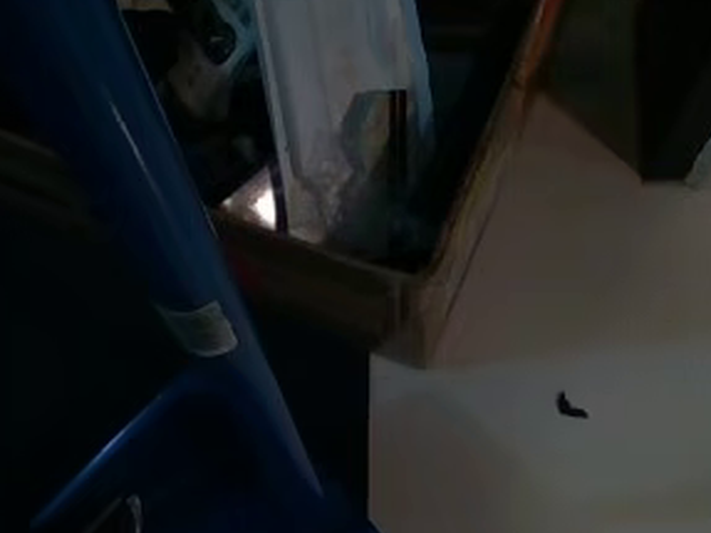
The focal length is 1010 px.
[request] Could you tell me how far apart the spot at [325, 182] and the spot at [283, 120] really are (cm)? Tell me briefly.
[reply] My estimate is 4.5 centimetres.
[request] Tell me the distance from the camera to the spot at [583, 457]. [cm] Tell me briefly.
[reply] It's about 66.2 centimetres away.
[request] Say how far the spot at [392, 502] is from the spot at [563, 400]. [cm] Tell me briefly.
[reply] Around 13.6 centimetres, point to point.
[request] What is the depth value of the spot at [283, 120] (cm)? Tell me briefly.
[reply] I'd estimate 60.8 centimetres.
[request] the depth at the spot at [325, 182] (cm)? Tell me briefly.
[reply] I'd estimate 61.3 centimetres.
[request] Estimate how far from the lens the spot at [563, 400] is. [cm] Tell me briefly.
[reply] It's roughly 67.4 centimetres from the lens.
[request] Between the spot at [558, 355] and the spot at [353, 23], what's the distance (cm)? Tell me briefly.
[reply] About 26.1 centimetres.
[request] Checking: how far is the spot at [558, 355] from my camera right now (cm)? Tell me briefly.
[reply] Its depth is about 68.4 centimetres.
